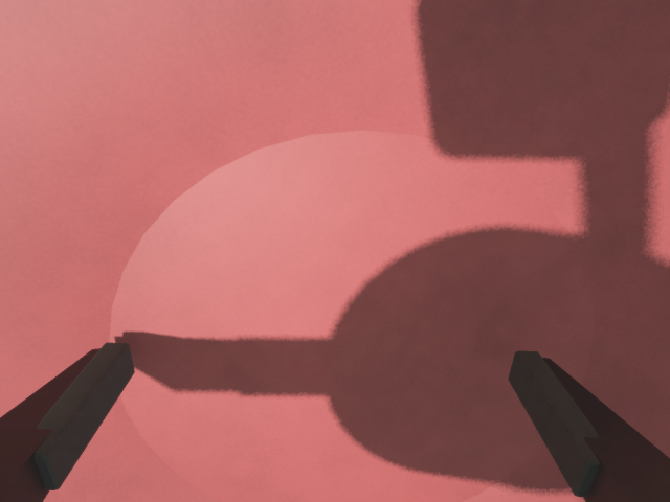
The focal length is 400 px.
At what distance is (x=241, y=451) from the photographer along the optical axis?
12.9cm

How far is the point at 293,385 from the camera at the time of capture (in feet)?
0.39

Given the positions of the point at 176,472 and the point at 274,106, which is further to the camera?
the point at 176,472

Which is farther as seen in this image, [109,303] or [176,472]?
[176,472]

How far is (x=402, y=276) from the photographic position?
4.17 inches

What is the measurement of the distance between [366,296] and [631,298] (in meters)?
0.07

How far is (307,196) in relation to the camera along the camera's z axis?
0.316 ft

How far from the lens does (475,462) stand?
0.441 ft

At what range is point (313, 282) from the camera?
0.11m

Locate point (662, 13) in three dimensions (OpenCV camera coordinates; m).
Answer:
(0.061, -0.044, 0.074)

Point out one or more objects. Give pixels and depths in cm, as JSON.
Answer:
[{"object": "plate", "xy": [334, 236], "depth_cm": 10.1}]

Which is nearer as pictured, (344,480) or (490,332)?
(490,332)

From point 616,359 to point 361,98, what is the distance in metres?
0.10

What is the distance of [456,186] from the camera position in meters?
0.10

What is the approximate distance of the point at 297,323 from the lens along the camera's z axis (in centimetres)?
11.0

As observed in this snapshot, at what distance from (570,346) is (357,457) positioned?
0.07 m

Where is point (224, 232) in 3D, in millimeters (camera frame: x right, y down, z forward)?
(-27, -5, 99)

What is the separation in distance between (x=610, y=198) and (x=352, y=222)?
6.2 centimetres
